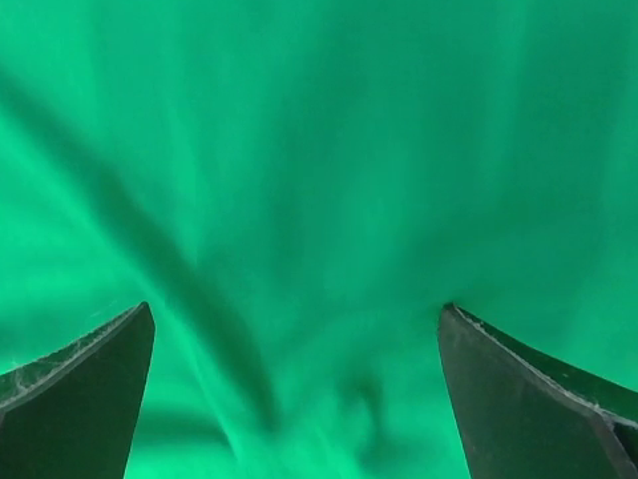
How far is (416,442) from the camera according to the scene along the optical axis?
16.9cm

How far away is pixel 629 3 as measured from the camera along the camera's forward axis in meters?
0.120

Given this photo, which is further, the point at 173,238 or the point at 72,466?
the point at 173,238

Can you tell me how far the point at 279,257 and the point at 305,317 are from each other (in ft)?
0.069

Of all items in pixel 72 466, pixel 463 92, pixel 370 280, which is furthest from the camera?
pixel 370 280

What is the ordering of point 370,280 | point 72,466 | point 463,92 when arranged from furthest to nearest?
1. point 370,280
2. point 463,92
3. point 72,466

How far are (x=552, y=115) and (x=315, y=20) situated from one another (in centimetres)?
6.5

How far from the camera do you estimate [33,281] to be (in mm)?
185

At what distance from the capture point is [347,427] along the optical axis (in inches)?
6.85

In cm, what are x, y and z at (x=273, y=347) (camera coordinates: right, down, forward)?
(-1.5, 3.6, 17.0)

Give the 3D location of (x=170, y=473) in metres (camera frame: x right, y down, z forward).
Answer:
(-0.058, 0.091, 0.199)

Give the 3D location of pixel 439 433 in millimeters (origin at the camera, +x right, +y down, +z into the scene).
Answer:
(39, 62, 166)

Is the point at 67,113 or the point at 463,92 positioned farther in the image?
the point at 67,113

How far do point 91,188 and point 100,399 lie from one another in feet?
0.271

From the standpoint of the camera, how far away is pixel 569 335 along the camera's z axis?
5.80 inches

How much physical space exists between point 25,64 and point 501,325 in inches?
6.49

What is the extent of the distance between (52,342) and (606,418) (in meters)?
0.185

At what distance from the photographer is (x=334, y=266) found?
0.514 ft

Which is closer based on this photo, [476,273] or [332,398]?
[476,273]

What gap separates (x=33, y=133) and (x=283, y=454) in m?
0.138

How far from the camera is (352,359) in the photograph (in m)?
0.165

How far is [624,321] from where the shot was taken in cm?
14.3

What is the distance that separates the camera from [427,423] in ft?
0.546
